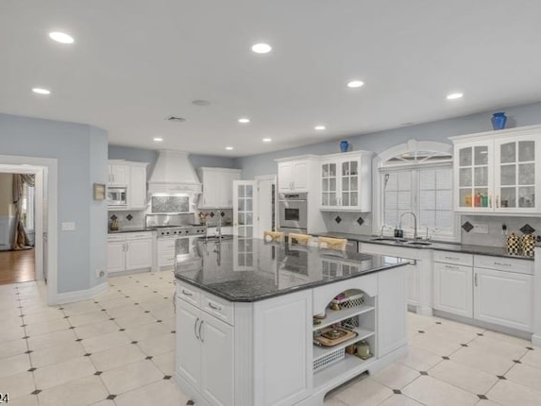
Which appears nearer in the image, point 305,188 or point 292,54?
point 292,54

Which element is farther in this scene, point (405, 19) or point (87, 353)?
point (87, 353)

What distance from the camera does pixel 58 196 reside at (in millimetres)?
4787

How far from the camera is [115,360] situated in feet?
10.4

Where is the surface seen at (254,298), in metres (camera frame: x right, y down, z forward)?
(-0.10, 0.58, 2.04)

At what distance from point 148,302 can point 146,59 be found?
11.5 feet

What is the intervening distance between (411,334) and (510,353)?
0.90 meters

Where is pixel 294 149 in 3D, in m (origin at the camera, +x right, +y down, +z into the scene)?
(0.52, -1.18, 7.45)

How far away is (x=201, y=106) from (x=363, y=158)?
116 inches

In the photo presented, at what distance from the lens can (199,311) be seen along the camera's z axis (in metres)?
2.39

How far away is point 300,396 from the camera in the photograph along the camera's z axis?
2332 millimetres

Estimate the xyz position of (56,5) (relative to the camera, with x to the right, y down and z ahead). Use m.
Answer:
(-1.29, -1.19, 1.98)

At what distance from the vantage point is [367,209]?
5.80 meters

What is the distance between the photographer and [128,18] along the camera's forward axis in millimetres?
2137

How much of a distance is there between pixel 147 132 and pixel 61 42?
10.8ft

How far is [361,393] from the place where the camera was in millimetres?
2660

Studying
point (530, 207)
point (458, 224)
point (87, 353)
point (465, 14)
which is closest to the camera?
point (465, 14)

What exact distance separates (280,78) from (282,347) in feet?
7.84

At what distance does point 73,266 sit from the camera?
4.96 m

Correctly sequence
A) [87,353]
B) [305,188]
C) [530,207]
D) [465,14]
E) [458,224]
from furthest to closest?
[305,188], [458,224], [530,207], [87,353], [465,14]

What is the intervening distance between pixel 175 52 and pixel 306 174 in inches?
156

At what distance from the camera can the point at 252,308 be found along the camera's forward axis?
81.0 inches

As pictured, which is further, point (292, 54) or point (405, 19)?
point (292, 54)
